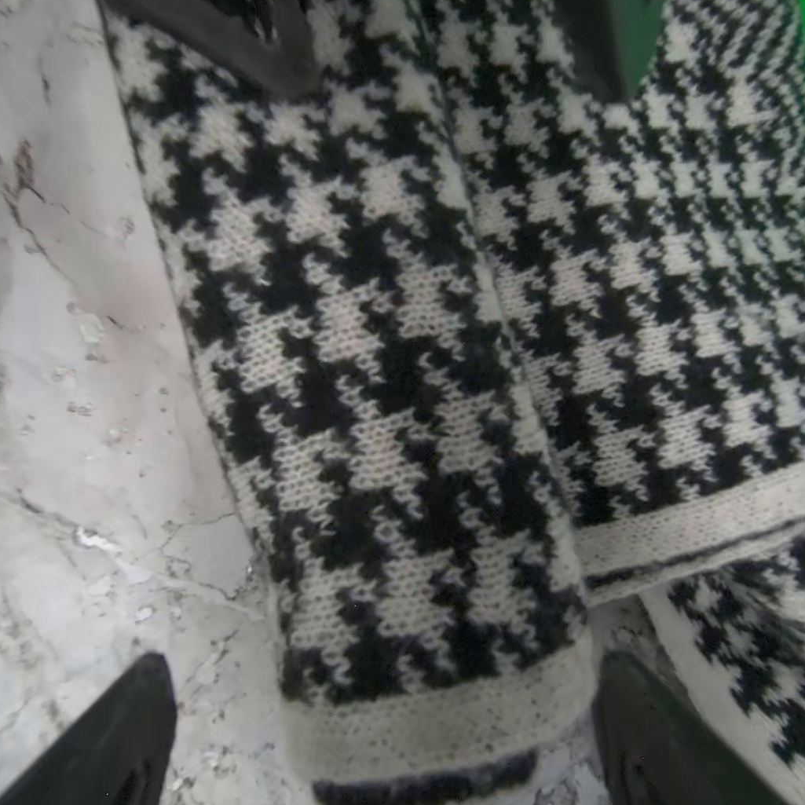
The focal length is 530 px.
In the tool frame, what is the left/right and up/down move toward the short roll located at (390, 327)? The sideways and vertical offset from the gripper's axis to the short roll located at (390, 327) is 0.3 centimetres right and 4.6 centimetres up.
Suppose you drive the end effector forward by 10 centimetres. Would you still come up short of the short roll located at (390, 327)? No
